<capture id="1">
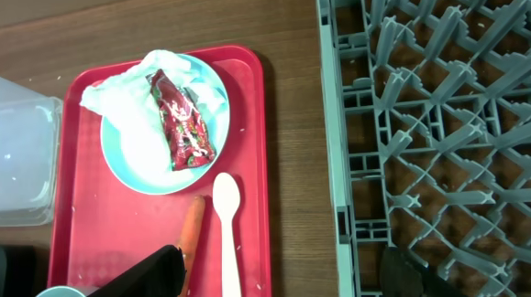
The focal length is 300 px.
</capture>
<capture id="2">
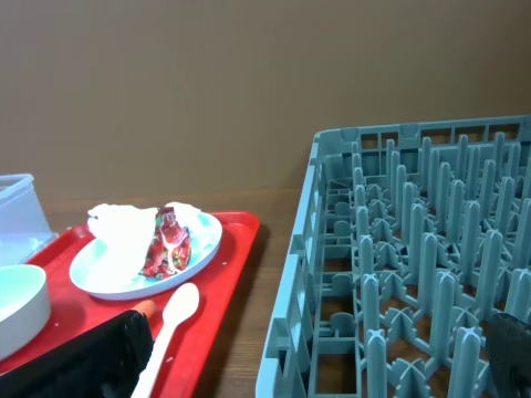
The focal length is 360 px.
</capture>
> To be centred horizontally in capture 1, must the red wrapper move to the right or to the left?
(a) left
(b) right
(b) right
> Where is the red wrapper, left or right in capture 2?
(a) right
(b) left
(b) left
